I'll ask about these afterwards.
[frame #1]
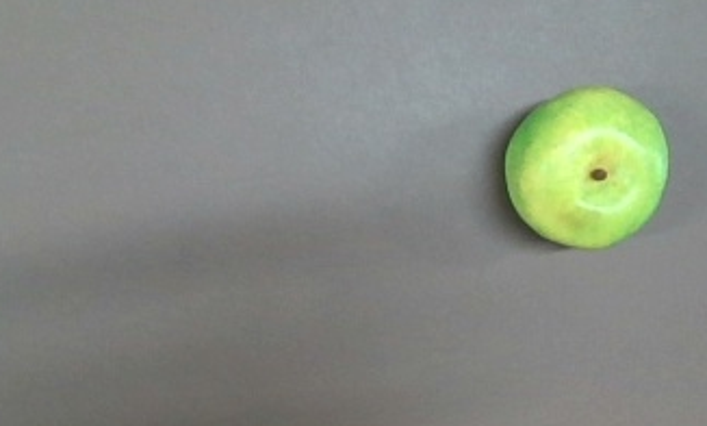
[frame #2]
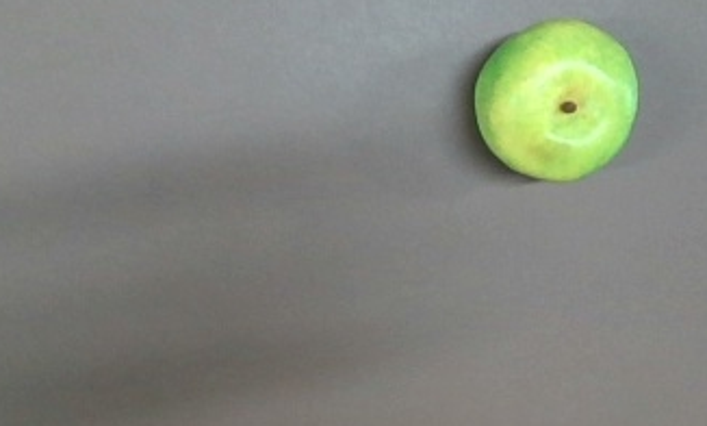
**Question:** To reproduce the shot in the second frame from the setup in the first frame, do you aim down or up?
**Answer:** down

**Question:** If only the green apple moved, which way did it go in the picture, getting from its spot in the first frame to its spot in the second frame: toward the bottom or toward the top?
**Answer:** toward the top

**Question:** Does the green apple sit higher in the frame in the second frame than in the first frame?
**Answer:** yes

